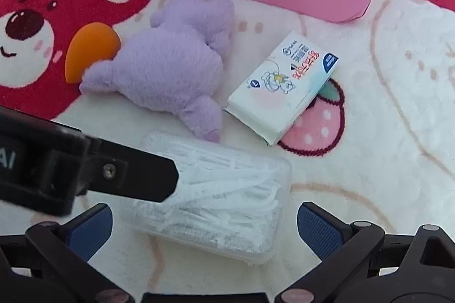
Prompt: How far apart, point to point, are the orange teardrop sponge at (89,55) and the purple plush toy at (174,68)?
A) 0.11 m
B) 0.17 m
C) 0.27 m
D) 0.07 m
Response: D)

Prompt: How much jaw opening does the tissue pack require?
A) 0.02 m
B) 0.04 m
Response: B)

